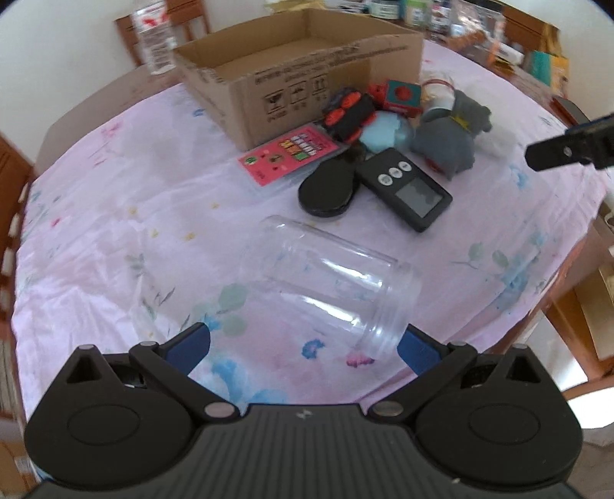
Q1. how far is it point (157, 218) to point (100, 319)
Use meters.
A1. Approx. 0.096 meters.

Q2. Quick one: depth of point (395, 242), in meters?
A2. Approx. 0.191 meters.

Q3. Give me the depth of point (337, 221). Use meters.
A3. Approx. 0.203 meters.

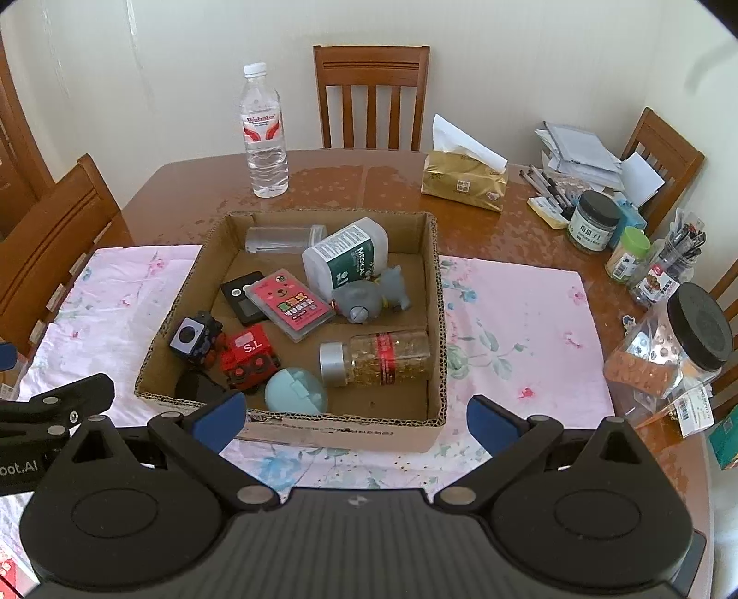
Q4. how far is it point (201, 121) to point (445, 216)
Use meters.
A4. Approx. 1.199 meters.

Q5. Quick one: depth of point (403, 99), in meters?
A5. Approx. 1.011 meters.

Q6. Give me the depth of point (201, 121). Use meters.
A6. Approx. 1.132 meters.

